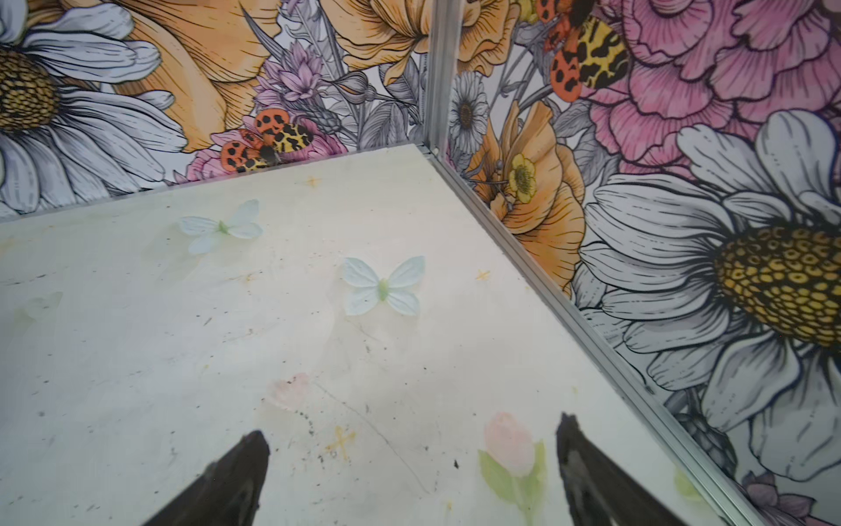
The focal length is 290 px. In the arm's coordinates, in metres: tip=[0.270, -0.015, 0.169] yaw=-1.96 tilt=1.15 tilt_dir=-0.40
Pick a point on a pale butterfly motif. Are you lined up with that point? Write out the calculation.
Pale butterfly motif: pixel (375, 289)
Where the gripper would land if lowered straight down: (403, 495)
Offset right in the image ≈ -0.035 m
Offset up in the image ≈ 0.182 m
Image right, in the arm's axes = (cos(yaw), sin(yaw)) = (cos(-1.96), sin(-1.96)) = (-0.379, -0.925)
Image up, in the arm's axes = (-sin(yaw), cos(yaw)) = (0.925, -0.379)
Move = offset right × image right + offset up × image up = -0.035 × (-0.379, -0.925) + 0.182 × (0.925, -0.379) = (0.182, -0.037) m
Goal = tip + move = (0.270, -0.015) + (0.182, -0.037) = (0.452, -0.052) m
Distance to move = √(0.182² + (-0.037)²) = 0.186 m
Lined up (within 0.02 m)? 0.186 ≥ 0.02, so no
